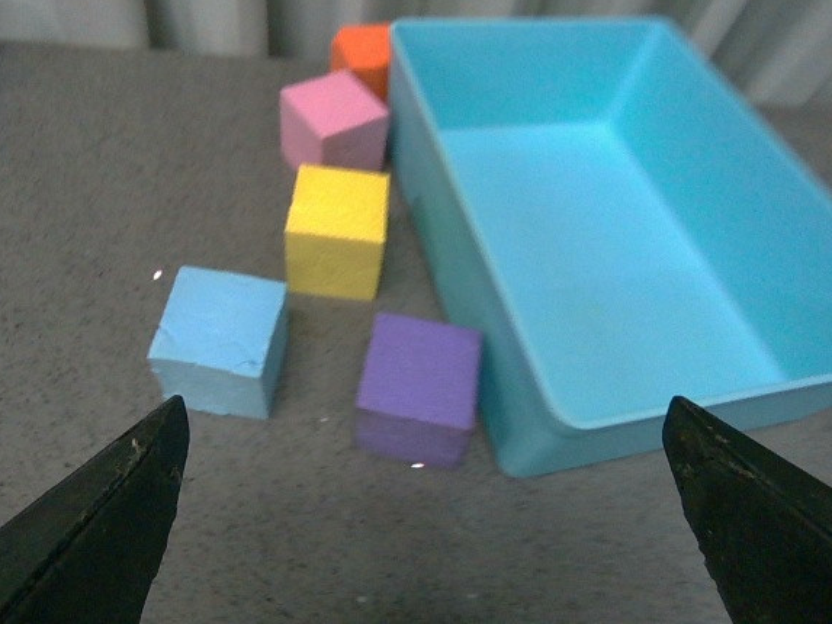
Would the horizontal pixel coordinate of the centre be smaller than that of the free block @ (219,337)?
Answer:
No.
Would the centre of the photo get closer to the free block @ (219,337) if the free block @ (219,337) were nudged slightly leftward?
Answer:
No.
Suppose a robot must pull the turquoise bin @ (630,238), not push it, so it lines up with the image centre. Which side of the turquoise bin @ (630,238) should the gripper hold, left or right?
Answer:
Left.
